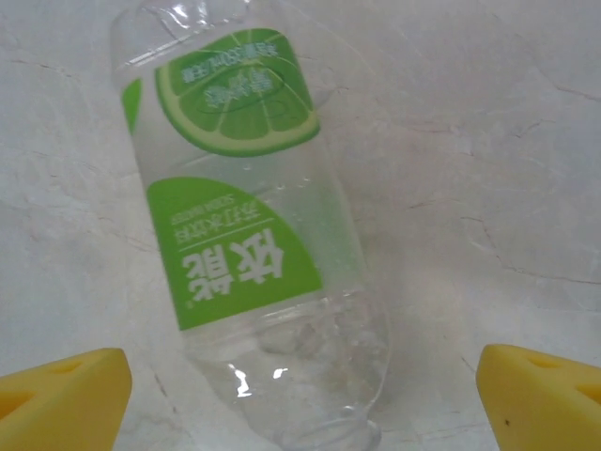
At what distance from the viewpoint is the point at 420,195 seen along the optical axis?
0.461 ft

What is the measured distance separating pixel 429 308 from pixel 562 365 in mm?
61

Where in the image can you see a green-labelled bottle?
(243, 245)

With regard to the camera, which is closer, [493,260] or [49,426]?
[49,426]

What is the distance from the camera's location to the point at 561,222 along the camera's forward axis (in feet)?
0.430

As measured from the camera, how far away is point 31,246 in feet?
0.555

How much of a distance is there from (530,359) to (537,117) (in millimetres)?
97

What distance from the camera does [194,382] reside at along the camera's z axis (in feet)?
0.491

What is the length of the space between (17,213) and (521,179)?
21.8 cm

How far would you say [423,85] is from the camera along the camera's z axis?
0.472 ft

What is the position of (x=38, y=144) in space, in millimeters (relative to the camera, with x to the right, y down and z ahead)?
(-122, -39, 173)

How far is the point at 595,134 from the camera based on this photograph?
0.131 m

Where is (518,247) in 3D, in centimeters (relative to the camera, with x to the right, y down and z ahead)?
(8.1, 0.8, 13.3)

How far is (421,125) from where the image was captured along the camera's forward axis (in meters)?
0.143

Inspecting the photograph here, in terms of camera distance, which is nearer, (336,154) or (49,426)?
(49,426)

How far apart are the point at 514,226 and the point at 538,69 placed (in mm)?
60

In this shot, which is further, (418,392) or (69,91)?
(69,91)

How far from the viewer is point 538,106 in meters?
0.136
